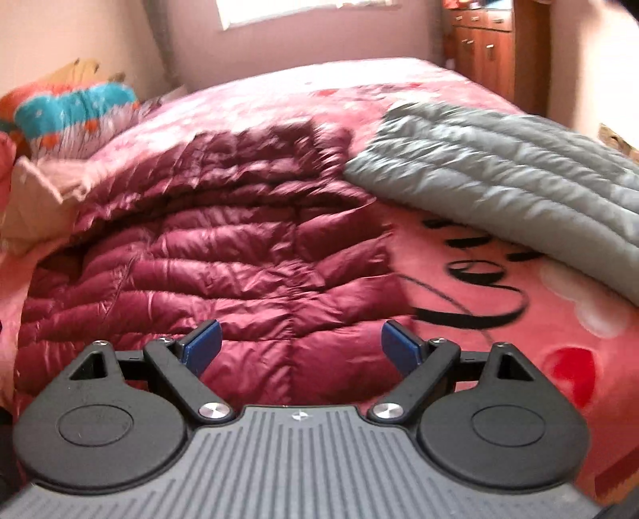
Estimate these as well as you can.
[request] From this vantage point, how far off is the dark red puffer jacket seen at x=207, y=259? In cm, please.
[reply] It's about 26.9 cm away.
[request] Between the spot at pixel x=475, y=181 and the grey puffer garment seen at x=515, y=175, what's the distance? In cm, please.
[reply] approx 4.7 cm
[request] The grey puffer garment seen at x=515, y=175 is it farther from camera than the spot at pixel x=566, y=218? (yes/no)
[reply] yes
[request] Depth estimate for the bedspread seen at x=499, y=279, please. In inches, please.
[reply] The camera is 9.4 in from the bedspread seen at x=499, y=279.
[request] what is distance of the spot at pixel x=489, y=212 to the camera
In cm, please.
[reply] Close to 26.1 cm.
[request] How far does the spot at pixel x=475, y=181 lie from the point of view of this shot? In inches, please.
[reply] 10.9 in.
